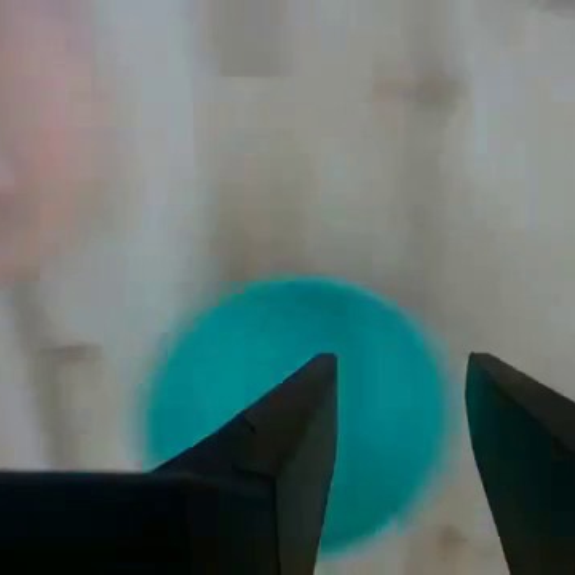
- In the wrist cam view, is the green bowl at pixel (382, 409) up or down from where the gripper points, and by how much, in inches?
- Down 4.4 inches
- Along the gripper's pointing direction, how far is the fingertip plane from the green bowl at pixel (382, 409), in inches?
- 6.5 inches
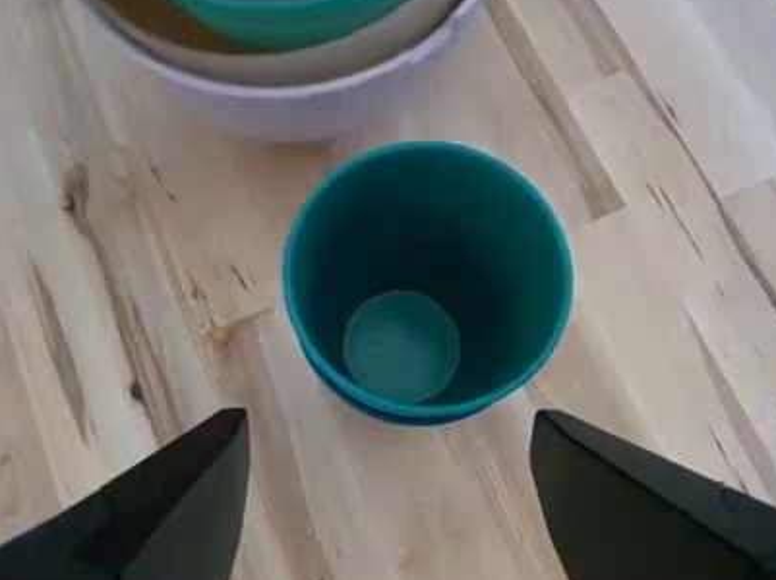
- Along the gripper's pointing direction, how far is the fingertip plane from the teal cup at pixel (428, 277), in inches?
- 6.6 inches
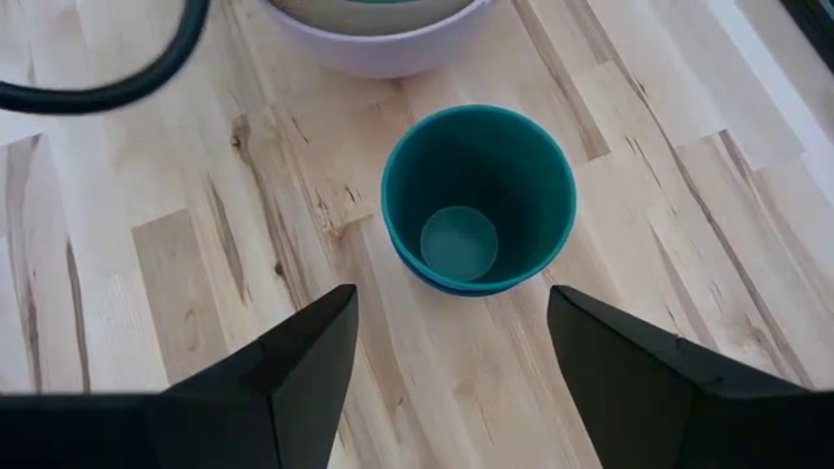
- Along the gripper's pointing direction, how far is the fingertip plane from the teal cup at pixel (478, 196), in inches?
- 6.6 inches
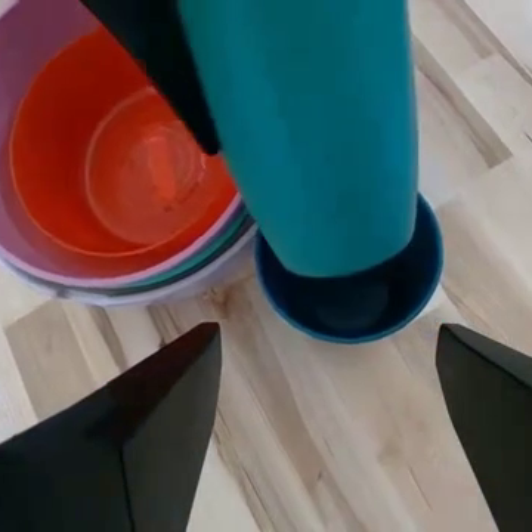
- Along the gripper's pointing direction, how far is the fingertip plane from the small dark blue cup at pixel (350, 296), in inches?
- 6.5 inches
